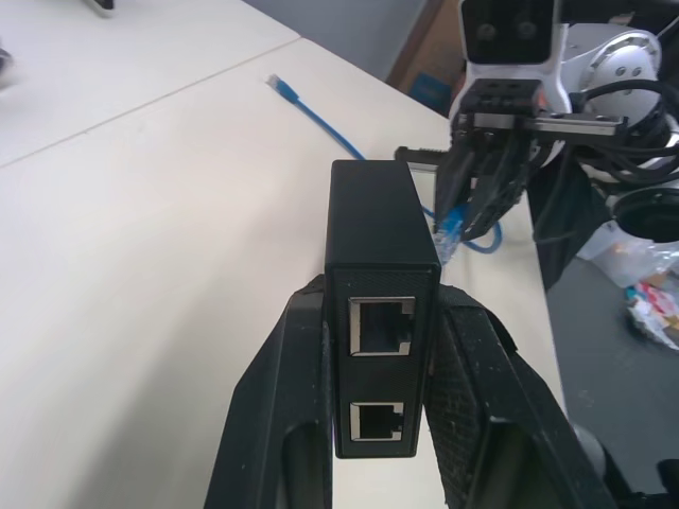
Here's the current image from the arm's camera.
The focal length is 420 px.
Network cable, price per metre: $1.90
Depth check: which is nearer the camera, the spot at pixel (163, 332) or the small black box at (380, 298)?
the small black box at (380, 298)
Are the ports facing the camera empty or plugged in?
They are empty.
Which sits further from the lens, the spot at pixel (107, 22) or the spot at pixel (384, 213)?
the spot at pixel (107, 22)
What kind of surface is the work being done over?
It is being done over a plain white tabletop.
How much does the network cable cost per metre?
$1.90 per metre
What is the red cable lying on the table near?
The cable is blue, not red.
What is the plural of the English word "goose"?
The plural of "goose" is "geese".
